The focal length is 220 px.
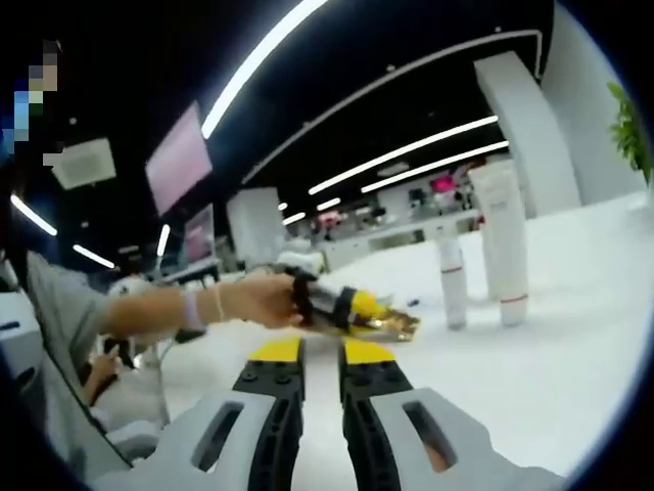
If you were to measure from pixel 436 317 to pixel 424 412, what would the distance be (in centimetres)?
29.7

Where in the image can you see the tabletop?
[572,316]

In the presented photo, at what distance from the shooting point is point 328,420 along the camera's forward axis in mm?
145

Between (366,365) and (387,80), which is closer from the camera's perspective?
(366,365)

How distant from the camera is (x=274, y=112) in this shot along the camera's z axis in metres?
2.65

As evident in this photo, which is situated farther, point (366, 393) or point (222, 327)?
point (222, 327)

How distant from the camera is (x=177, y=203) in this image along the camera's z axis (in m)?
0.88

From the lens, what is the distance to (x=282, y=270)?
12.41 inches

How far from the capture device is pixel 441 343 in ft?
0.74

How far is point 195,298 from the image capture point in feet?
0.86

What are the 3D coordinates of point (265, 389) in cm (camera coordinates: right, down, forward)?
(-2.1, 5.0, 6.2)

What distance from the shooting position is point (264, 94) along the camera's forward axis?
223.0 centimetres

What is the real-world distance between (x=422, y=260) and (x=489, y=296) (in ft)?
1.43

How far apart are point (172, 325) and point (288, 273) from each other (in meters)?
0.20

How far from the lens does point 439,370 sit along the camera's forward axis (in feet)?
0.57

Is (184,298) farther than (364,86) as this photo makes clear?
No

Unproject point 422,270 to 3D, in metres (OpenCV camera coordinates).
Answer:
(0.282, 0.069, 0.576)

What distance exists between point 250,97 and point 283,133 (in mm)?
1049
